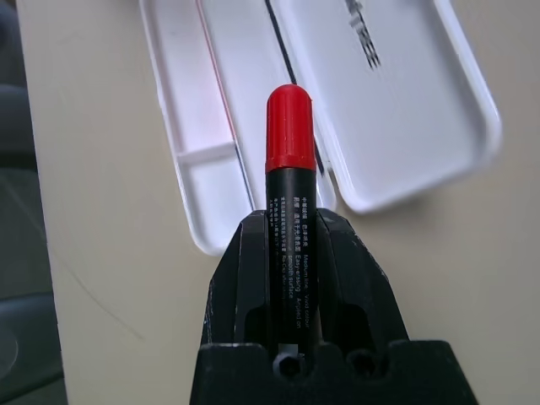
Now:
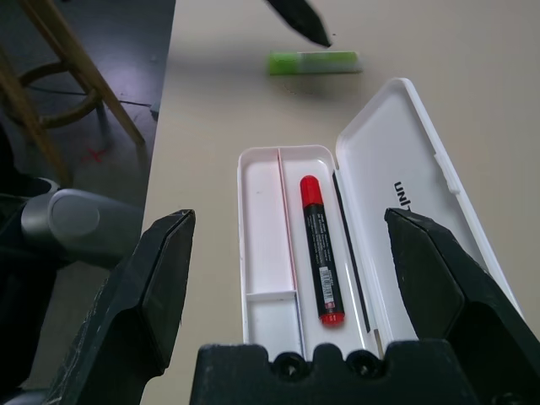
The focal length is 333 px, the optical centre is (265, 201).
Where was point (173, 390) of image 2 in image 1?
[113, 271]
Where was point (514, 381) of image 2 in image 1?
on the gripper
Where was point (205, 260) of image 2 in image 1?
[120, 123]
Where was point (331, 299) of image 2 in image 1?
hidden
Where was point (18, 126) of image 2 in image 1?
out of view
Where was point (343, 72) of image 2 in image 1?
out of view
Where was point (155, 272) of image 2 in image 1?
on the gripper
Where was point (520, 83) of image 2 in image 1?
out of view
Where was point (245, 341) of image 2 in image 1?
[186, 205]
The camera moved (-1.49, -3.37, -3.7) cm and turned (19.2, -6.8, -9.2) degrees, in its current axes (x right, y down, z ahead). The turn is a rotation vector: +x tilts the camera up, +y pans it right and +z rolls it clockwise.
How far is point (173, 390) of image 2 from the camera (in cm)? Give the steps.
Same point in image 1: (113, 271)
Lens distortion: small
Corrected for the turn = (113, 271) rotated by (-19.2, 6.8, 9.2) degrees = (124, 368)
Parallax in x = 124 - 173 = -49 px
Pixels from centre = 124 - 265 = -141 px
Depth = (focal length * move right - pixels from centre * move ahead) / parallax = (333 * (-1.49) - (-141) * (-3.7)) / (-49) = (-496.17 - 521.7) / (-49) = -1017.87 / (-49) = 20.8 cm
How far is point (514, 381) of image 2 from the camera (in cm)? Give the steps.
Same point in image 1: it moves with the camera, so can't triangulate
Depth ≈ 6.6 cm
